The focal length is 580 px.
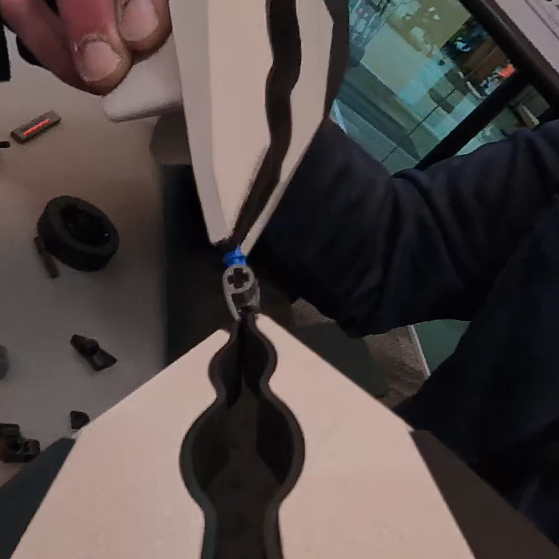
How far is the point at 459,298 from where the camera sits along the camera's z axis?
474mm

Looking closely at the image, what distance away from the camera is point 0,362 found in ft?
0.76

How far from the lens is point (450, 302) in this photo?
1.564ft

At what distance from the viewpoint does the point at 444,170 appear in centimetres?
47.6

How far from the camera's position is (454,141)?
79.5cm

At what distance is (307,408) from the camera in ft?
0.32

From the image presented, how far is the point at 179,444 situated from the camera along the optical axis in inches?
3.50
